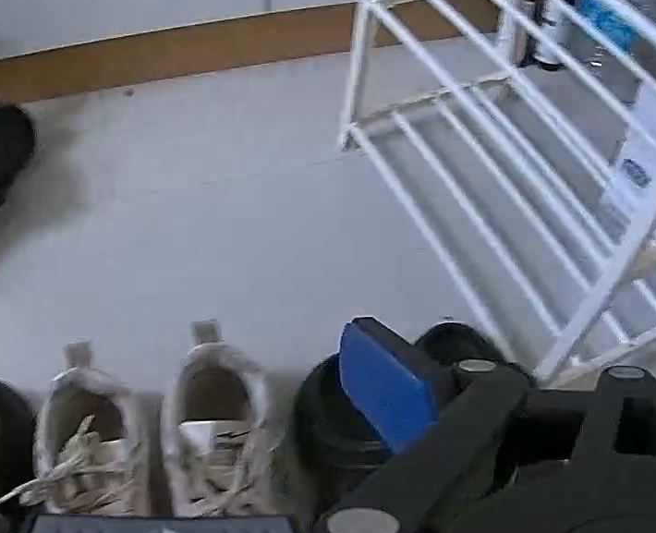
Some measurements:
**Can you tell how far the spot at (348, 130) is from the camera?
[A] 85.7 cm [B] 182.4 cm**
A

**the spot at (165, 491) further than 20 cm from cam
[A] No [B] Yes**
B

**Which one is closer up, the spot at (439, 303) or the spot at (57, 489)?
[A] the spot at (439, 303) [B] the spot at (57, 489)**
B

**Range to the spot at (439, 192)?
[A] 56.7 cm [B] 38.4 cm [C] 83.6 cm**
C

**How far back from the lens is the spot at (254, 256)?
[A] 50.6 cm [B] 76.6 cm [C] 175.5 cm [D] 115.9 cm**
B

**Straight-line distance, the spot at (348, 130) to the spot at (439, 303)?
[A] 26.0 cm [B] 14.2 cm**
A

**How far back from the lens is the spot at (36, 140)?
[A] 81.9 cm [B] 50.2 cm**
A

